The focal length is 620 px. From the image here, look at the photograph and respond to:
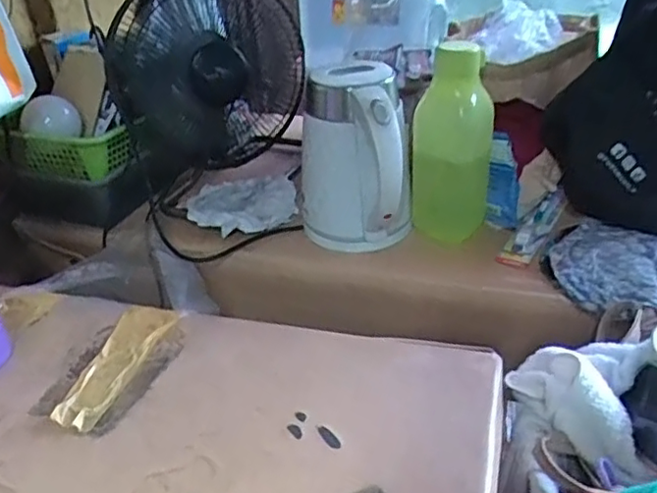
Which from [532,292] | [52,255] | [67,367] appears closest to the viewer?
[67,367]

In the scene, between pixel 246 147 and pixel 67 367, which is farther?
pixel 246 147

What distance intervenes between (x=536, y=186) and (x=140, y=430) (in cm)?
57.0

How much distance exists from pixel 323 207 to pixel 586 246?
1.088ft

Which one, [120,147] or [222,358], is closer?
[222,358]

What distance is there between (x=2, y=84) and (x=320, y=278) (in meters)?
0.453

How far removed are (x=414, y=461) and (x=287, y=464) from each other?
0.350ft

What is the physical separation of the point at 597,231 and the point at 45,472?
2.239ft

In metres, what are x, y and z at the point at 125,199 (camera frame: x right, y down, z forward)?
(-0.291, -0.067, 0.887)

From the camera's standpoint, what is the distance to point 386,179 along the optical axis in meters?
0.728

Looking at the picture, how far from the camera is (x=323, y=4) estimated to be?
3.001 feet

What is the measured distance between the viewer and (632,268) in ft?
2.355

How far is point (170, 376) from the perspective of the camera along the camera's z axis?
61.0cm

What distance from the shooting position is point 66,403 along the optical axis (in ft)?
1.916

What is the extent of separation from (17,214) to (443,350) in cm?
68.2

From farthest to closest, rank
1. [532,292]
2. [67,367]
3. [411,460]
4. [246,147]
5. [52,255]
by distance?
1. [246,147]
2. [52,255]
3. [532,292]
4. [67,367]
5. [411,460]

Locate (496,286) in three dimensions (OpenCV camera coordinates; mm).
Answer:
(201, 48, 741)

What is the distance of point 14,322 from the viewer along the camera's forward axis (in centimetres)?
69.6

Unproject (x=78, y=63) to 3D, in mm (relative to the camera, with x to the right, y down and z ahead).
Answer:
(-380, -278, 940)

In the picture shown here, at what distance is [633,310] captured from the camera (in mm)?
674

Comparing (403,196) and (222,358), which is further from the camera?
(403,196)

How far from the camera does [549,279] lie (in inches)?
28.51

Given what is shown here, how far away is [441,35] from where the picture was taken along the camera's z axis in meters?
0.882
